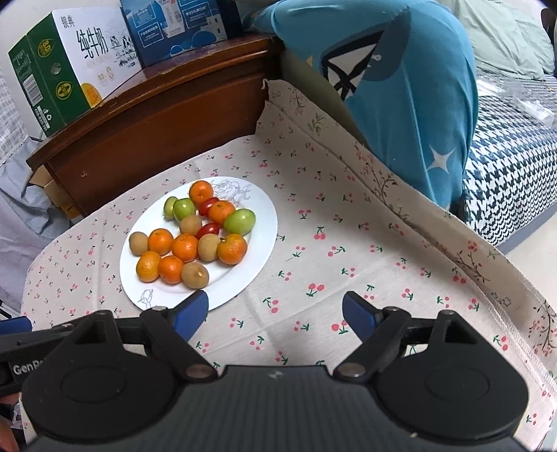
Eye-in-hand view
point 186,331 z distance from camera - 0.10 meters
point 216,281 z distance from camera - 0.25 meters
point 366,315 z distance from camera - 0.10 meters
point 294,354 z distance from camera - 0.20 meters
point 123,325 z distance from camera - 0.08 meters
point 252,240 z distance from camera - 0.27 meters
